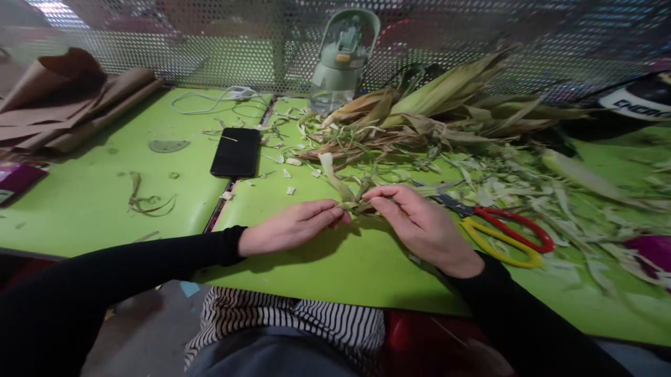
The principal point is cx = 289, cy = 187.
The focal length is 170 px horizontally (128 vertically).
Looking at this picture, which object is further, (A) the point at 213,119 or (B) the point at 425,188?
(A) the point at 213,119

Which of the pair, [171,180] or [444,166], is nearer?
[171,180]

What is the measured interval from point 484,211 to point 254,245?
1.210 ft

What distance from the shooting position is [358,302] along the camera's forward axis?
0.697ft

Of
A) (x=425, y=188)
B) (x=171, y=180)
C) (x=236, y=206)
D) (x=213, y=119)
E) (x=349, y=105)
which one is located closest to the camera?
(x=425, y=188)

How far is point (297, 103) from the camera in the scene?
467 millimetres

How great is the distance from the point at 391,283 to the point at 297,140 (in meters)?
0.362

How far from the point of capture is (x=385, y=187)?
0.189 m

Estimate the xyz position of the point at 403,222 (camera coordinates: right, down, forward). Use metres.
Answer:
(0.120, 0.049, 0.175)

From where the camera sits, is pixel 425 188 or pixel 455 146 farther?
pixel 455 146

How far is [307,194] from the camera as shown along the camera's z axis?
0.950 ft

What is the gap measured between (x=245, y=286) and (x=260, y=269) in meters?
0.034

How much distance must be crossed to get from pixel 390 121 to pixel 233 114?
36.6 centimetres

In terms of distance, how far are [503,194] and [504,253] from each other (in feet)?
0.456

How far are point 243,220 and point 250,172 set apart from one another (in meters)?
0.118

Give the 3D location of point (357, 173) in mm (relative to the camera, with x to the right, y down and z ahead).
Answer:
(130, -35, 322)

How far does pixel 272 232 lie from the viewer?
17.2cm

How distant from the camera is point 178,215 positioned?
0.262 m

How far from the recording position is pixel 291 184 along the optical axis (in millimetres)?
300

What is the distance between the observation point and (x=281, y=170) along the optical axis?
0.318m

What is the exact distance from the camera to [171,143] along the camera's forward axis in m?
0.356

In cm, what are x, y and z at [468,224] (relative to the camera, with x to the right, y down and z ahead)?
(28.0, 7.6, 26.1)

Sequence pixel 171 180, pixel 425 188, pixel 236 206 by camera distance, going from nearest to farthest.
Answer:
1. pixel 425 188
2. pixel 236 206
3. pixel 171 180
